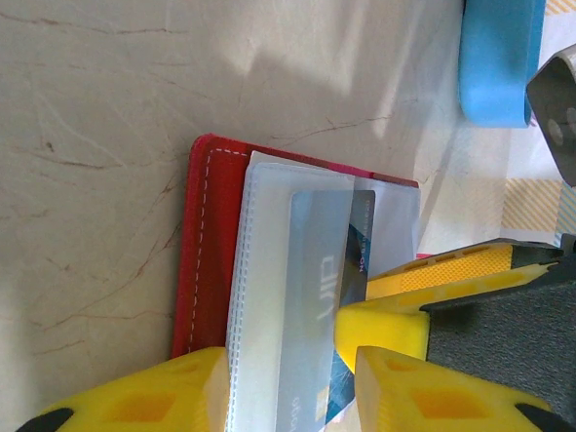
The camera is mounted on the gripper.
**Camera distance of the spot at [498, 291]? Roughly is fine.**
9cm

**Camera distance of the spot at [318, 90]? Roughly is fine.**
13cm

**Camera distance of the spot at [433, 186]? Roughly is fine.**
26cm

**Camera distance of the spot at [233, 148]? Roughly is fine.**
9cm

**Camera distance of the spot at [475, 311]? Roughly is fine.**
9cm

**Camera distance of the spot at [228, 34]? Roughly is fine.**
9cm

